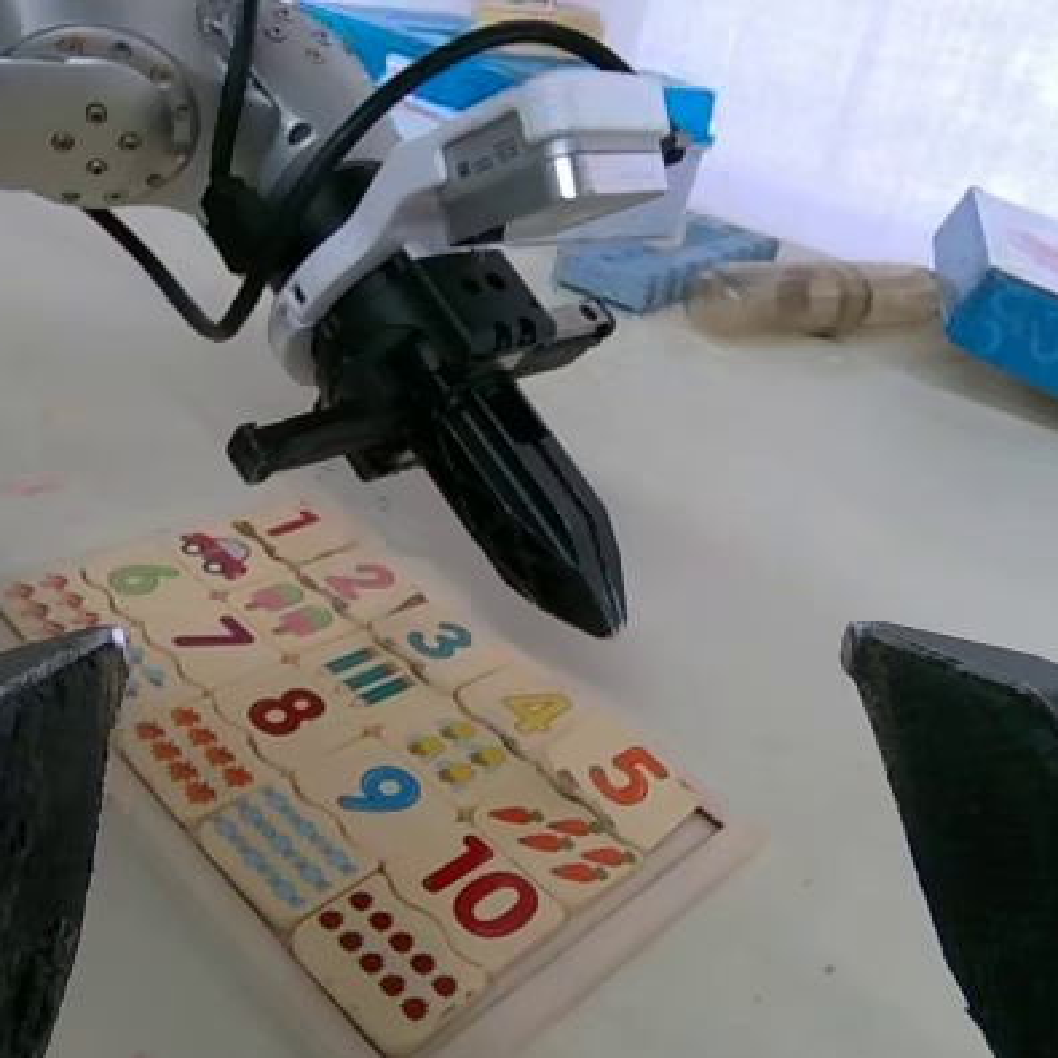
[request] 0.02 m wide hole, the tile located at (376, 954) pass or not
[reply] No.
